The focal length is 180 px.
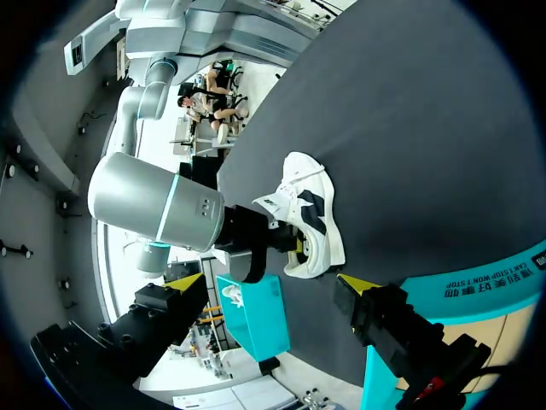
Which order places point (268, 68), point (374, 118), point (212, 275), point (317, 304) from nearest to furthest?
point (374, 118) < point (317, 304) < point (268, 68) < point (212, 275)

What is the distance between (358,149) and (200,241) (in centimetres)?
32.1

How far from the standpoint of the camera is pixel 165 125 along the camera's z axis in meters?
3.223

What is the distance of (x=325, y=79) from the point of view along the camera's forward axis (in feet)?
1.162

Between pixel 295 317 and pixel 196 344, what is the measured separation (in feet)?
10.640

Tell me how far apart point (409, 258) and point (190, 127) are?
12.414 feet

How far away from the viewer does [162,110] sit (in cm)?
48.1

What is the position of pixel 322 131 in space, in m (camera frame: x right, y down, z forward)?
(0.121, -0.184, 0.390)

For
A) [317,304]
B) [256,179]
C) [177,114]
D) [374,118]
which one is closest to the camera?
[374,118]

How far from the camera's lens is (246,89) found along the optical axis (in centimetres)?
270.9

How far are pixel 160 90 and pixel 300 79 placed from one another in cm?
47.5

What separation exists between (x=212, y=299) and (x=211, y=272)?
1.747 feet

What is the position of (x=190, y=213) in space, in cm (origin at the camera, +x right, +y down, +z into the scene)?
(-9.8, 0.6, 20.4)

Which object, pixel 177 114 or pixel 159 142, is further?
pixel 177 114

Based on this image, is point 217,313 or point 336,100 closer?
point 336,100

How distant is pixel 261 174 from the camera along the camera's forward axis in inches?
25.75

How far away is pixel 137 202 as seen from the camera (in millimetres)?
166

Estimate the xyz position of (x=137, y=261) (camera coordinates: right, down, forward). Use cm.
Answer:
(-23.9, 9.4, 24.8)

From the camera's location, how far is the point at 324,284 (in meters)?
0.398

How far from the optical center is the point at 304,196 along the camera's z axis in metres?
0.359

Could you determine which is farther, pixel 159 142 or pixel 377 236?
pixel 159 142

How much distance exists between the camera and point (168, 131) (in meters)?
3.233

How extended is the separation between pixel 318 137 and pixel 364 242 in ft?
0.858
